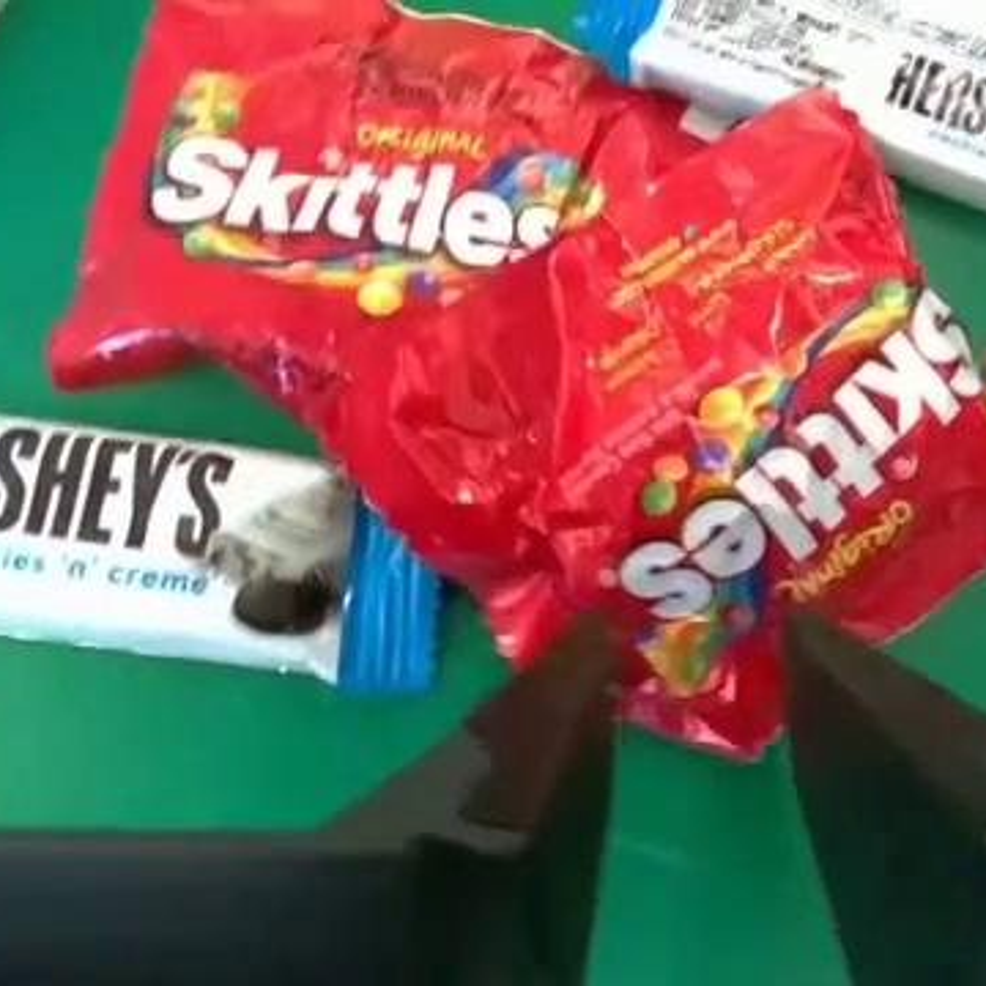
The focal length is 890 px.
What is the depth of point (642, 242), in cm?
11.4
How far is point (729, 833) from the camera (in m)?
0.121
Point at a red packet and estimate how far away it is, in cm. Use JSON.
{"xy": [691, 439], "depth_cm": 10.6}
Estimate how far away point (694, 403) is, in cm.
10.7
